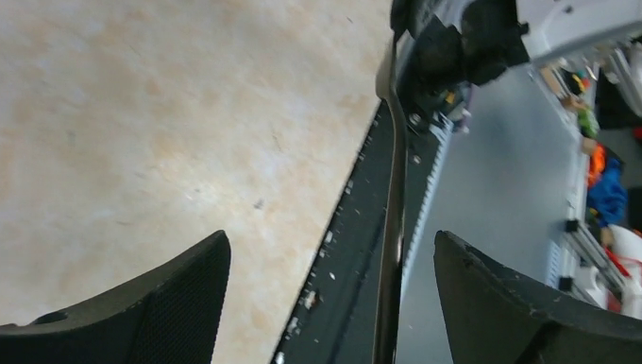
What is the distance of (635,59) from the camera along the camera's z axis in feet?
3.928

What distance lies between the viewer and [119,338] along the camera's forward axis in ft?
0.239

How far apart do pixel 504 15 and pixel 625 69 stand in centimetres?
103.4

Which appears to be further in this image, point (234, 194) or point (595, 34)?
point (595, 34)

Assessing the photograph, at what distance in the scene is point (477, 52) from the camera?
0.460 m

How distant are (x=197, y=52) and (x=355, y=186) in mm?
211

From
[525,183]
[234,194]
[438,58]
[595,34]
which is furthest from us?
[525,183]

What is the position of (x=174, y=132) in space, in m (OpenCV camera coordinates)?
(-0.121, -0.040, 0.339)

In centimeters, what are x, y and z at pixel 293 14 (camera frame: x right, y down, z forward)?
(-3.0, -17.9, 44.1)

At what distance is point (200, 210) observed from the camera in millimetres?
344

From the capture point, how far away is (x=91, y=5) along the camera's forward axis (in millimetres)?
314

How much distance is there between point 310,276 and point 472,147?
0.357 meters

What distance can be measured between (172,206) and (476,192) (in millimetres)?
448

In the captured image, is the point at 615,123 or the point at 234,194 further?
the point at 615,123

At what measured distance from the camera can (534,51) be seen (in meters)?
0.437

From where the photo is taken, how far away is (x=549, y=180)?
779 mm

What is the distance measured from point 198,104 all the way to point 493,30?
1.068ft

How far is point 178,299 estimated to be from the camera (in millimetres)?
100

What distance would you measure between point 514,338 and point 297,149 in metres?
0.347

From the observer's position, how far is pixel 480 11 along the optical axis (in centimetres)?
46.1

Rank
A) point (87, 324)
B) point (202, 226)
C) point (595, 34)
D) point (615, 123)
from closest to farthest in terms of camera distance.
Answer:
point (87, 324) → point (202, 226) → point (595, 34) → point (615, 123)

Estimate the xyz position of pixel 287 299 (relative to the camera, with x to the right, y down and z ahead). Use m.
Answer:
(-0.031, 0.110, 0.382)

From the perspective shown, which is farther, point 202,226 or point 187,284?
point 202,226
